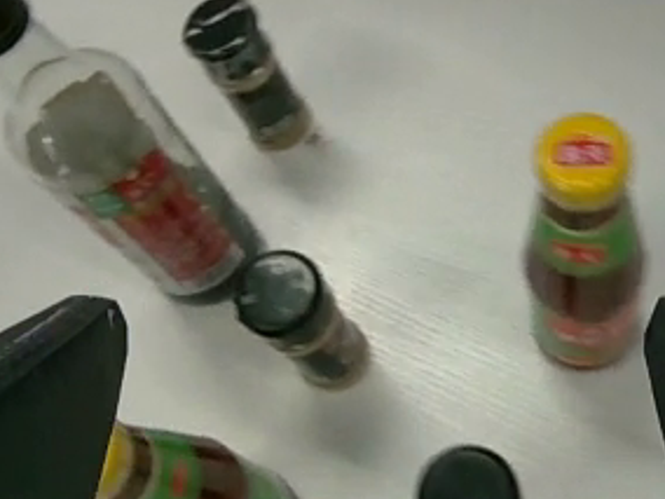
Question: Say the depth of the surface at (x=55, y=436).
Answer: 0.13 meters.

Question: distance camera the surface at (x=26, y=282)
Answer: 0.57 meters.

Question: Distance of the surface at (x=516, y=422) from the lens?
Answer: 0.46 meters.

Question: Which is closer to where the photo was taken from, the surface at (x=352, y=71) or the surface at (x=602, y=436)?
Answer: The surface at (x=602, y=436).

